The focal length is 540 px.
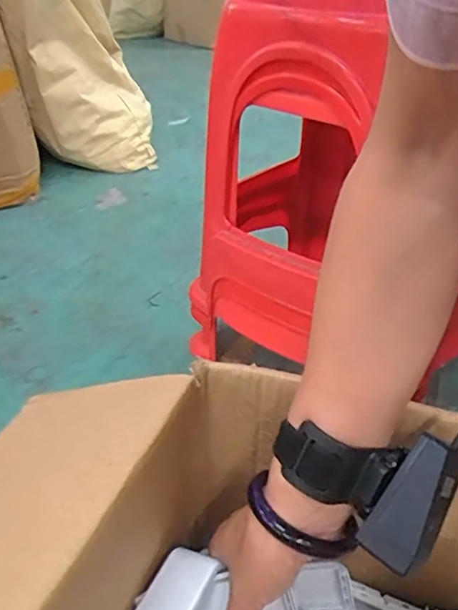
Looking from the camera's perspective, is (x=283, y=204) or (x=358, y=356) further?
(x=283, y=204)

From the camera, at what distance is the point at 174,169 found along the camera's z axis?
1.468 m

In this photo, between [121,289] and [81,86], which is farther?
[81,86]

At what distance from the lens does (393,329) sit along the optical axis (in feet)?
0.916

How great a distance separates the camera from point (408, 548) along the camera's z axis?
0.898ft

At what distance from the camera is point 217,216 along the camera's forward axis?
0.707 meters

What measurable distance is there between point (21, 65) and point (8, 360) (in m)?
0.759

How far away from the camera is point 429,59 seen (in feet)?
0.746

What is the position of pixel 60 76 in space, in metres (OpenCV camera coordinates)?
(-0.416, -0.568, 1.350)

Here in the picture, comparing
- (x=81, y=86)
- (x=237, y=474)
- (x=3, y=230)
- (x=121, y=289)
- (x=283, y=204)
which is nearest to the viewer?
(x=237, y=474)

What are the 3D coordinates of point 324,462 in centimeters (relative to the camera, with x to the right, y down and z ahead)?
(5.1, 8.4, 28.9)

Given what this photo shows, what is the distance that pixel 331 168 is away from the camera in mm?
928

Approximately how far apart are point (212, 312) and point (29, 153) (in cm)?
77.2

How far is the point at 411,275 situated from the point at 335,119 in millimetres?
313

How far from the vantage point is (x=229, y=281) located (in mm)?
719

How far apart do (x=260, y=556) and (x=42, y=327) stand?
0.736 m

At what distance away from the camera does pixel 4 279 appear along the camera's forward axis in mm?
1084

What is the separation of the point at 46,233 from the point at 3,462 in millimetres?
887

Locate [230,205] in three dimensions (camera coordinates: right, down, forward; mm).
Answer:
(3, -126, 685)

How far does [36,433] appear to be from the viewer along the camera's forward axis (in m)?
0.408

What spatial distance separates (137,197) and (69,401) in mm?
991

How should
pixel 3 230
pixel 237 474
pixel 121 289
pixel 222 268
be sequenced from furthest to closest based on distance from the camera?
pixel 3 230 > pixel 121 289 > pixel 222 268 > pixel 237 474

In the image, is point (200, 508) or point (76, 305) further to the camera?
point (76, 305)
